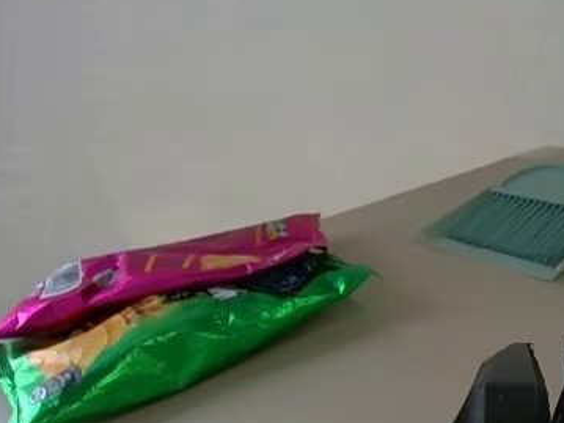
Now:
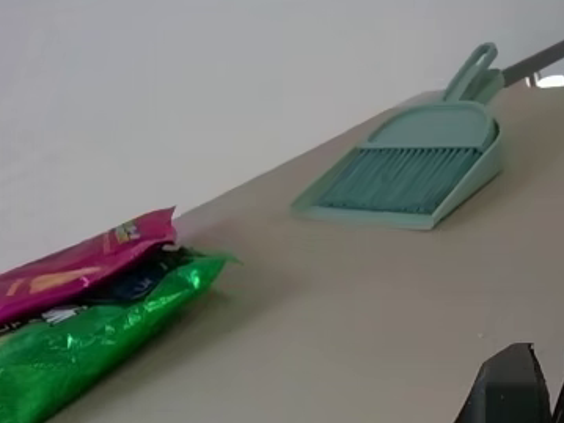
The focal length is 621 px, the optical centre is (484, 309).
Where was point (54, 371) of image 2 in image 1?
[216, 342]
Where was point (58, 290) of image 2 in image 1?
[226, 271]
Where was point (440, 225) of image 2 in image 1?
[560, 279]
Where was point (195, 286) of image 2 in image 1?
[340, 292]
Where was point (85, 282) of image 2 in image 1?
[249, 269]
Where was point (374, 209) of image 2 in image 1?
[499, 251]
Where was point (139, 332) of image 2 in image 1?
[288, 322]
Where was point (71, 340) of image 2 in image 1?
[232, 318]
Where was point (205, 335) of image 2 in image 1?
[339, 337]
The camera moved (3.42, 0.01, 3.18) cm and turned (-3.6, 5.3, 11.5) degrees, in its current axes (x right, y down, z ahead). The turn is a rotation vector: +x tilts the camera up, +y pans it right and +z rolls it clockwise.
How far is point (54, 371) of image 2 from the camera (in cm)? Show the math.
Same point in image 1: (216, 342)
Lens distortion: too large to triangulate
Depth ≈ 30.1 cm
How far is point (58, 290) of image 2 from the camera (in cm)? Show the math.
Same point in image 1: (226, 271)
Lens distortion: too large to triangulate
Depth ≈ 33.8 cm
